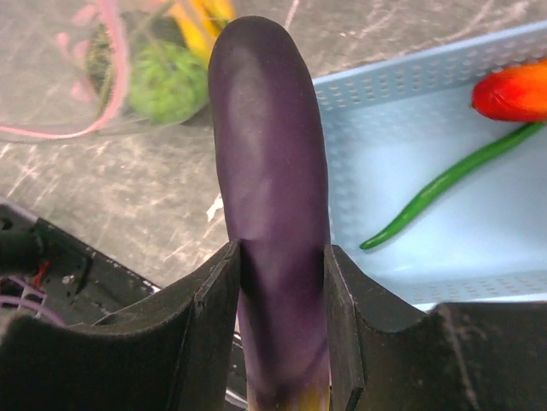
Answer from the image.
How far away does the point at (319, 260) sit from the point where this was shot, in cm?
=> 14.7
Verify: the point at (123, 194) has smaller depth from the camera than the point at (407, 91). (yes/no)
=> No
Which one is closer to the lens, the point at (375, 328) or the point at (407, 152), in this image?
=> point at (375, 328)
How far away does the point at (320, 198) sit from the point where this was shot, in cm?
=> 15.0
At what distance from the camera does the point at (453, 212) appear, in cm?
=> 35.7
how far is it the point at (319, 260) to the point at (123, 194)
Report lengths in cm.
=> 42.0
Any idea how far the point at (320, 198) is from the point at (375, 328), in cm?
=> 9.2
